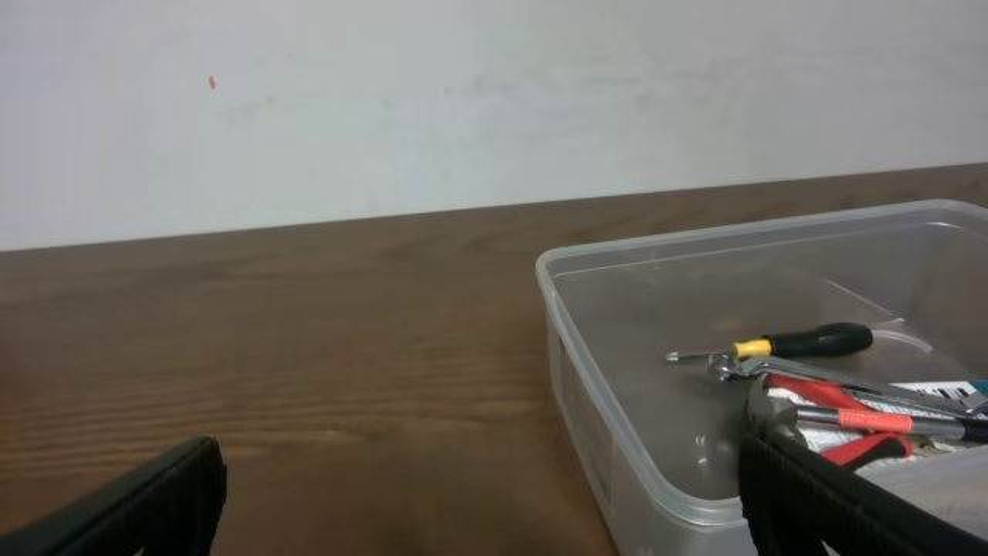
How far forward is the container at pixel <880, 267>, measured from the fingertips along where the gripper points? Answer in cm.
26.6

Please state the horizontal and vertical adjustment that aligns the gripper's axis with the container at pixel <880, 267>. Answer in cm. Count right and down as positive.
28.5, 8.2

